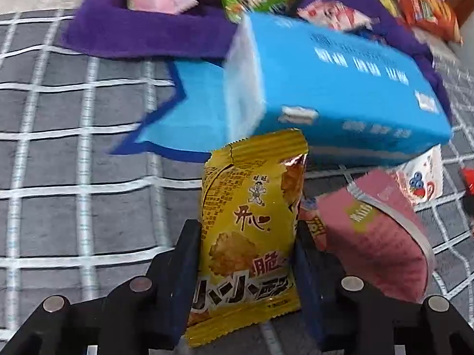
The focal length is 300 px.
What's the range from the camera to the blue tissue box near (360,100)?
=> 0.155 m
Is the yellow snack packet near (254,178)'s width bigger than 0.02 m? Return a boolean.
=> true
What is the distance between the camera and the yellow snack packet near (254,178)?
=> 0.101 m
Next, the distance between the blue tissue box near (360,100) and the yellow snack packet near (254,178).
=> 0.091 m
